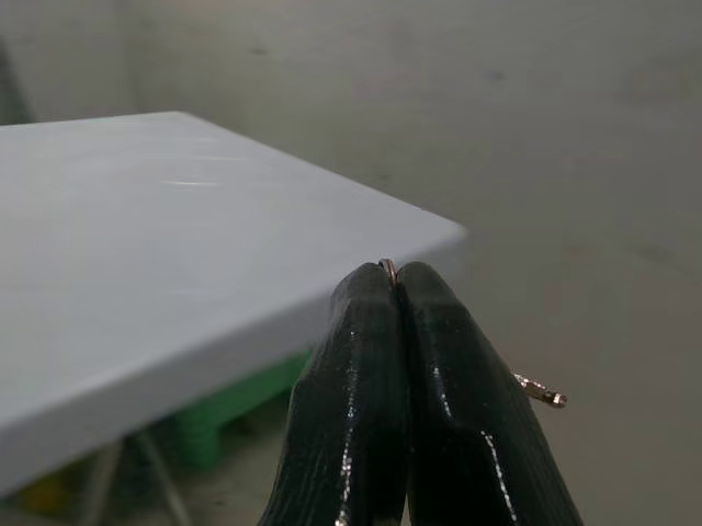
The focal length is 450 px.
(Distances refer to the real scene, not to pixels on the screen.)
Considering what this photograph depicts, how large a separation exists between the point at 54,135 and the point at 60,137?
0.016 meters

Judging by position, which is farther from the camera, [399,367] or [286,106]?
[286,106]

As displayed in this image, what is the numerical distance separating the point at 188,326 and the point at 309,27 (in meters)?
0.740

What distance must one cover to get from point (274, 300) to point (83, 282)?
0.485 feet

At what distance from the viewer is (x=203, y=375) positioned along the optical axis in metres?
0.284

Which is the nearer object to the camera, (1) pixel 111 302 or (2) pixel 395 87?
(1) pixel 111 302

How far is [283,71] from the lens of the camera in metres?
0.925

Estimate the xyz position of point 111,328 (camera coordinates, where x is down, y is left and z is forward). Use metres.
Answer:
(0.044, 0.152, 0.283)

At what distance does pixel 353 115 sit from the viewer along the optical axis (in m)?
0.836

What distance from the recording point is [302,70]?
2.905 ft

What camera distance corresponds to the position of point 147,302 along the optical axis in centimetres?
30.9

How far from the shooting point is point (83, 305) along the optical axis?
0.306 meters

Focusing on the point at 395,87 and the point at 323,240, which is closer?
the point at 323,240

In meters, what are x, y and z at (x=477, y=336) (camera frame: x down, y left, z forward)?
(0.012, -0.020, 0.071)

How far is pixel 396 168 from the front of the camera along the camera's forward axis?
0.813 meters

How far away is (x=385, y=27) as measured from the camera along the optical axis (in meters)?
0.781

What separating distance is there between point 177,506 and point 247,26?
3.292 feet

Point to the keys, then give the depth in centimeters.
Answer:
[386, 264], 10.0 centimeters
